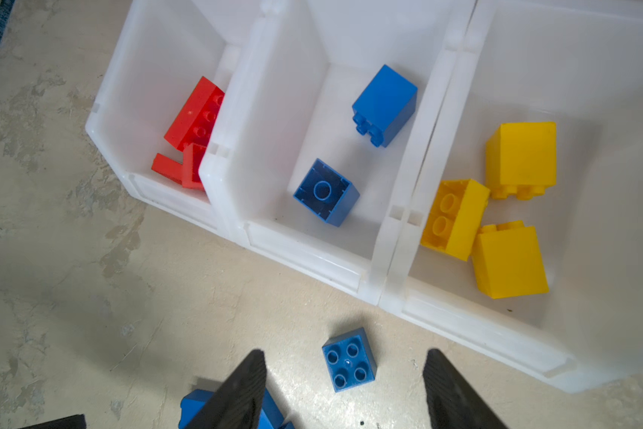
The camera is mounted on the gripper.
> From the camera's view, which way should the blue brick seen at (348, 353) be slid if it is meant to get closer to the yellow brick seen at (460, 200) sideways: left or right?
Right.
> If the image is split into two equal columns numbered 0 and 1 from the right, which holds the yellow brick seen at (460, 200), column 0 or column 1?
Column 0.
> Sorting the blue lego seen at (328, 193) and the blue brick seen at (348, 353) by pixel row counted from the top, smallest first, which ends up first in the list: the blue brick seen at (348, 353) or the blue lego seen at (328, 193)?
The blue lego.
